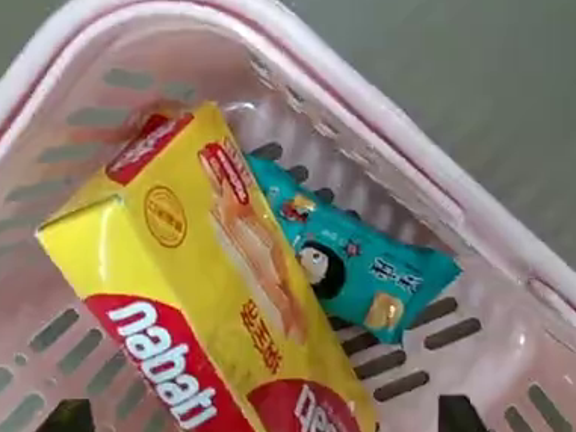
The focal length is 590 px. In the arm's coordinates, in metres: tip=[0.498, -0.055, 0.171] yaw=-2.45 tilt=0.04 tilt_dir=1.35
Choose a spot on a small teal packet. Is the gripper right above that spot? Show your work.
Small teal packet: pixel (346, 260)
Where the gripper would land: (292, 280)
Offset right in the picture ≈ 0.026 m
Offset up in the picture ≈ 0.006 m
Picture right, in the arm's axes = (cos(yaw), sin(yaw)) = (cos(-2.45), sin(-2.45)) = (-0.770, -0.638)
Picture up, in the arm's axes = (-sin(yaw), cos(yaw)) = (0.638, -0.770)
Move = offset right · picture right + offset up · picture up = 0.026 · (-0.770, -0.638) + 0.006 · (0.638, -0.770) = (-0.016, -0.021) m
Goal = tip + move = (0.498, -0.055) + (-0.016, -0.021) = (0.482, -0.076) m
Length of the move = √((-0.016)² + (-0.021)²) = 0.026 m
Lined up (within 0.02 m)? 0.026 ≥ 0.02, so no
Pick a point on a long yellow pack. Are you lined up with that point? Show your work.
Long yellow pack: pixel (233, 345)
Where the gripper would land: (292, 280)
Offset right in the picture ≈ -0.020 m
Offset up in the picture ≈ -0.010 m
Picture right, in the arm's axes = (cos(yaw), sin(yaw)) = (cos(-2.45), sin(-2.45)) = (-0.770, -0.638)
Picture up, in the arm's axes = (-sin(yaw), cos(yaw)) = (0.638, -0.770)
Move = offset right · picture right + offset up · picture up = -0.020 · (-0.770, -0.638) + (-0.010) · (0.638, -0.770) = (0.009, 0.020) m
Goal = tip + move = (0.498, -0.055) + (0.009, 0.020) = (0.507, -0.035) m
Length of the move = √(0.009² + 0.020²) = 0.022 m
Lined up (within 0.02 m)? 0.022 ≥ 0.02, so no
